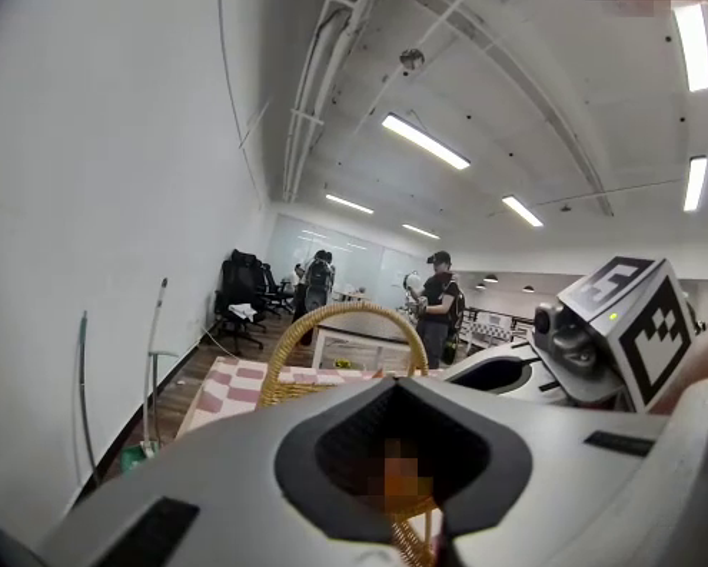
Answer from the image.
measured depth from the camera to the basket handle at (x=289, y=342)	6 in
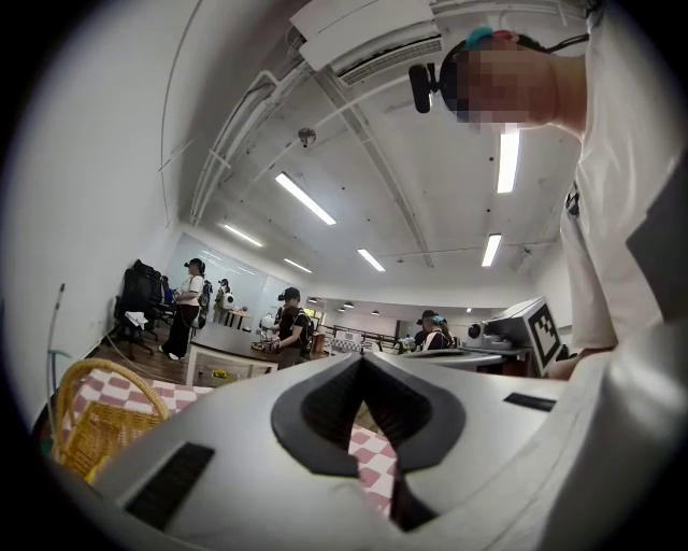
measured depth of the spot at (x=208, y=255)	146 in
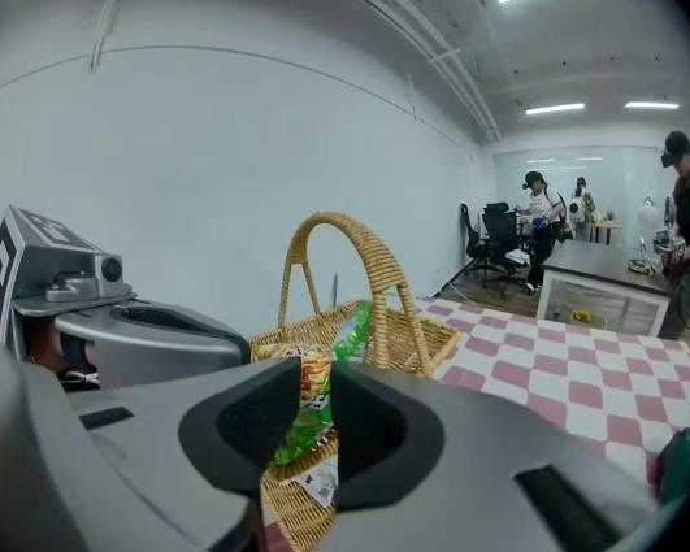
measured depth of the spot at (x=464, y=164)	107 in
